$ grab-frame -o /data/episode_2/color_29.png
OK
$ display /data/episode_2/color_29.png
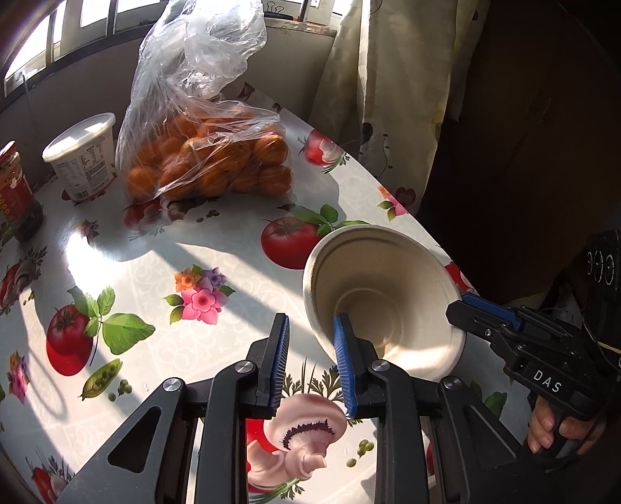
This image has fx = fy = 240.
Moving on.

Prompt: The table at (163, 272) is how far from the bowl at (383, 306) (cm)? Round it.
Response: 20 cm.

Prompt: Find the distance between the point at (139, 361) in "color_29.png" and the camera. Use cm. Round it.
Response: 13 cm.

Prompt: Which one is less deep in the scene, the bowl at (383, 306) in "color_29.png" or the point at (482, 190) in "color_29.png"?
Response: The bowl at (383, 306) in "color_29.png".

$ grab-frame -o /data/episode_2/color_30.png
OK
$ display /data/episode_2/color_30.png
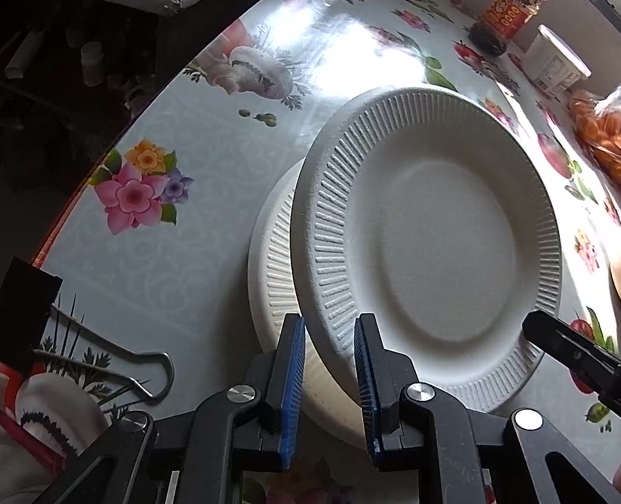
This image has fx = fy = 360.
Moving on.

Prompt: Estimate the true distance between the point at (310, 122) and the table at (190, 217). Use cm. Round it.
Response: 11 cm.

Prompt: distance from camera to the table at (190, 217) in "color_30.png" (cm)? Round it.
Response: 17 cm.

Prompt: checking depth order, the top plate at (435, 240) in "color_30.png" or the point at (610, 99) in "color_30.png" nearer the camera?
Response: The top plate at (435, 240) in "color_30.png".

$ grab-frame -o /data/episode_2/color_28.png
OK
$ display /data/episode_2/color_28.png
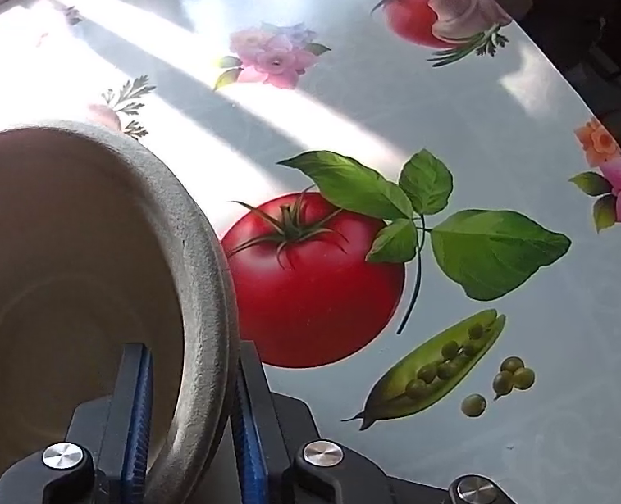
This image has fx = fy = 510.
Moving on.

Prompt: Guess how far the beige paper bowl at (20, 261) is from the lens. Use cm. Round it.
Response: 14 cm.

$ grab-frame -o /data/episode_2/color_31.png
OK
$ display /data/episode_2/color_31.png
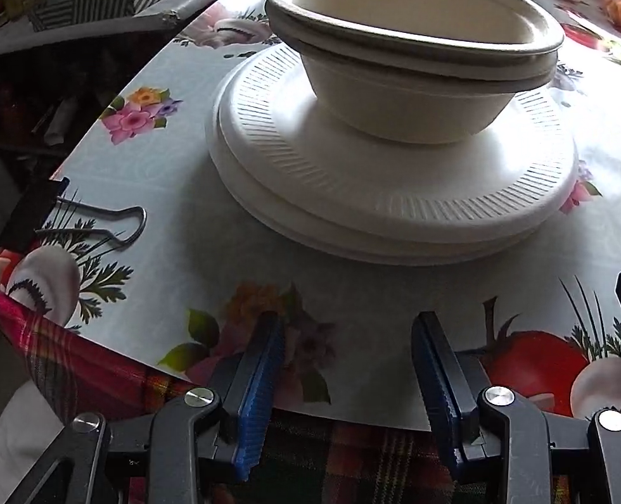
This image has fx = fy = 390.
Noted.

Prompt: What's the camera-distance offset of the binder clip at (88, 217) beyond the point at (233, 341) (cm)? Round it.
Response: 4 cm.

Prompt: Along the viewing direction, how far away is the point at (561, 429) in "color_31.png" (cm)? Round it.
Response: 7 cm.

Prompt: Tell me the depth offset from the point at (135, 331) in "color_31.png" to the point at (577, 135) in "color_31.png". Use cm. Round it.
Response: 6 cm.

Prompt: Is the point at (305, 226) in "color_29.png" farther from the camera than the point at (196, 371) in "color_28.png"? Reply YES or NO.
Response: YES.

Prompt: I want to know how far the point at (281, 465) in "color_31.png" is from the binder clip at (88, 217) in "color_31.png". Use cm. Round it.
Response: 14 cm.

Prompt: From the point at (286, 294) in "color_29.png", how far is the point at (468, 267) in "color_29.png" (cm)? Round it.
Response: 88 cm.

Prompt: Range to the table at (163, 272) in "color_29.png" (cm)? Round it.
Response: 18 cm.

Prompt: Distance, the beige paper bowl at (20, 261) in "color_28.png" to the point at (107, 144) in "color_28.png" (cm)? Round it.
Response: 6 cm.

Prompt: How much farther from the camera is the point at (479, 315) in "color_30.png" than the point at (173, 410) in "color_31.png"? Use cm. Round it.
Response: 9 cm.

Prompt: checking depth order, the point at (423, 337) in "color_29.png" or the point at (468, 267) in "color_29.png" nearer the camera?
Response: The point at (423, 337) in "color_29.png".

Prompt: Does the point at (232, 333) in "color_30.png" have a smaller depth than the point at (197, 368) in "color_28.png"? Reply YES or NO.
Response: NO.

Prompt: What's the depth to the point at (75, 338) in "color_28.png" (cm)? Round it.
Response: 15 cm.

